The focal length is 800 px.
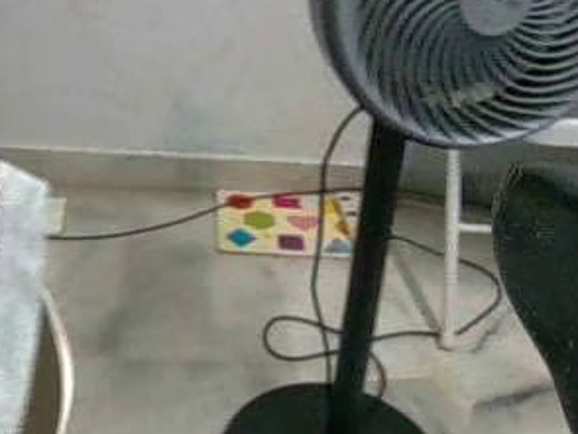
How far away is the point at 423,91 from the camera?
0.642 metres

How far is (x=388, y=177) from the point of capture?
0.800 m

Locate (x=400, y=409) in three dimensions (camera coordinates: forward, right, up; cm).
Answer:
(112.7, 14.5, -25.4)

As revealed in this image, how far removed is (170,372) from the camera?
1.138 m

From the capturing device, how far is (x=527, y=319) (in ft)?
0.336

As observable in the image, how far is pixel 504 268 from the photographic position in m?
0.109

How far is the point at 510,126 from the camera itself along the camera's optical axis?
26.03 inches

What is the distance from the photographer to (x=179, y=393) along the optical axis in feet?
3.640

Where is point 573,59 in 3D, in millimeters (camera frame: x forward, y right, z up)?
(651, 223, 126)

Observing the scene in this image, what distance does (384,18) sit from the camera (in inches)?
23.96

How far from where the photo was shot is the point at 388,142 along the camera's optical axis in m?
0.778
